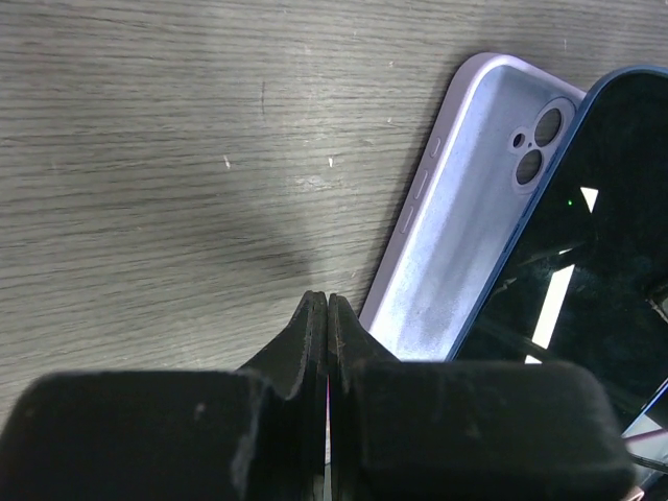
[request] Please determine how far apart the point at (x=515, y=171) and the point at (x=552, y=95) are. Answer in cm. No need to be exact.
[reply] Around 3 centimeters, point to point.
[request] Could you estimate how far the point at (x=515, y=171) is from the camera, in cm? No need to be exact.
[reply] 17 centimeters from the camera.
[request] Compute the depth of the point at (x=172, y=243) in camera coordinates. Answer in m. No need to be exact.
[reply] Maybe 0.13 meters.
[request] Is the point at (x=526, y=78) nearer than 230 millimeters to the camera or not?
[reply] yep
